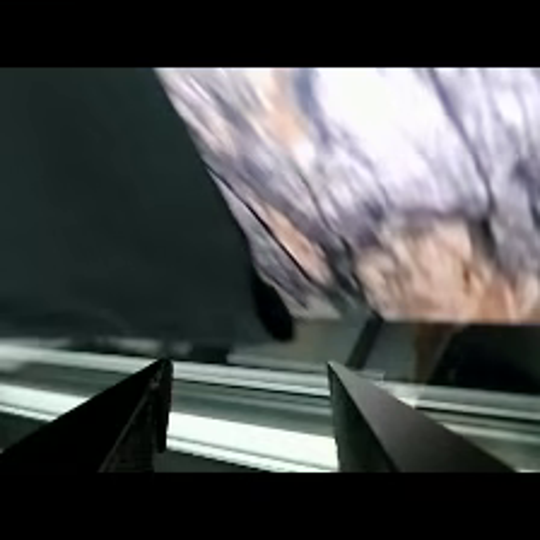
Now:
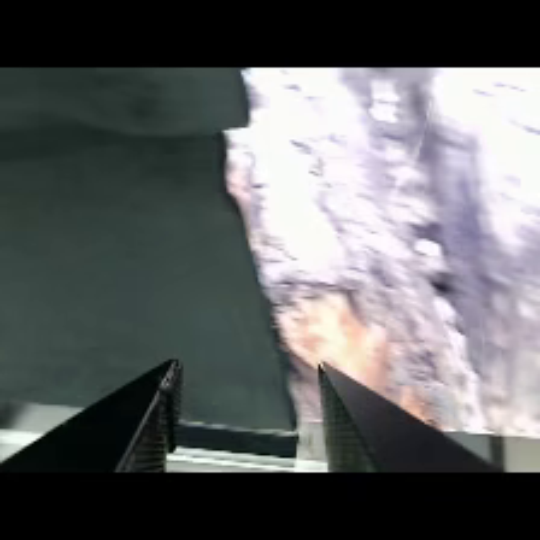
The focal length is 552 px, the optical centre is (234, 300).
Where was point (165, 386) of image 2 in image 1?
on the gripper
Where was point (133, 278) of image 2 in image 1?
[34, 110]
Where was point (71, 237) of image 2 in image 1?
out of view
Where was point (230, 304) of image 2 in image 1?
[151, 132]
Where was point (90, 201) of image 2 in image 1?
out of view
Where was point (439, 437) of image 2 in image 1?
on the gripper
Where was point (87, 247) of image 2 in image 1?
out of view
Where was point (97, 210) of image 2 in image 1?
out of view
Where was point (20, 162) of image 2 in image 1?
out of view
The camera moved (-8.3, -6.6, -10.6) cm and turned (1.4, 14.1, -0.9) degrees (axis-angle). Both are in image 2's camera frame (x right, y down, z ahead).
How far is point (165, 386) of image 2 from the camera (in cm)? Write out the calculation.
Match in image 1: it moves with the camera, so can't triangulate
Depth by eye ≈ 17.4 cm
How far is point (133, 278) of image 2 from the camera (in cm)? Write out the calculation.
Match in image 1: (34, 110)
Lens distortion: small
With the camera's turn undone = (34, 110) rotated by (-1.4, -14.1, 0.9) degrees = (-132, 96)
Parallax in x = -132 - 133 = -265 px
Pixels from centre = -132 - 234 = -366 px
Depth = (focal length · move right - pixels from centre · move ahead) / parallax = (552 · (-8.3) - (-366) · (-10.6)) / (-265) = (-4581.6 - 3879.6) / (-265) = -8461.2 / (-265) = 31.9 cm
